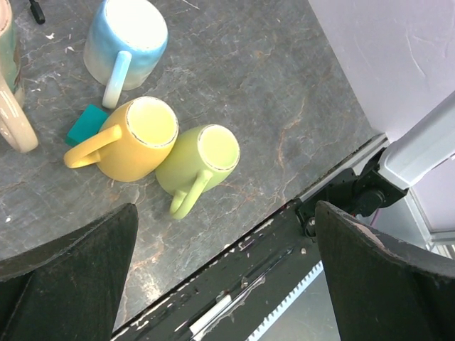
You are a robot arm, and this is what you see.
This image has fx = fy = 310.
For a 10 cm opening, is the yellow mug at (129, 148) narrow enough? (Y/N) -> Y.
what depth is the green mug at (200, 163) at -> 0.341 m.
